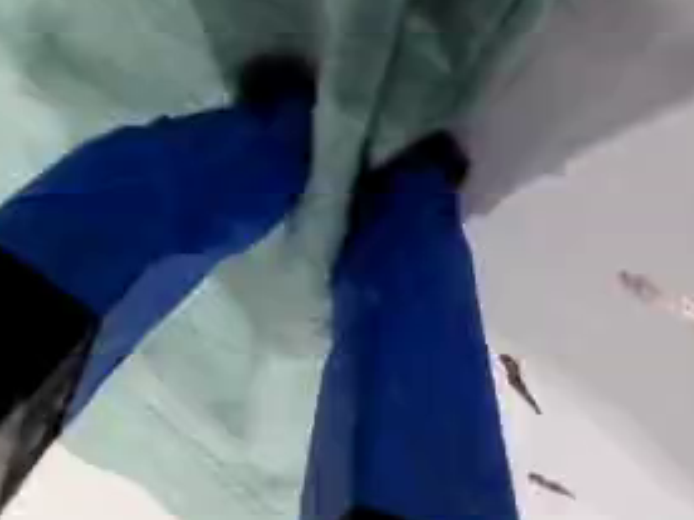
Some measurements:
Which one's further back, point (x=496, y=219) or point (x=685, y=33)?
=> point (x=496, y=219)
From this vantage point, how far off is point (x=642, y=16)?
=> about 13.9cm
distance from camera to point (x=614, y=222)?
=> about 15.4cm
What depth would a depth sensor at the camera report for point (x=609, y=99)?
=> about 14.6cm
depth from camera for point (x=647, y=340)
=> about 16.1cm
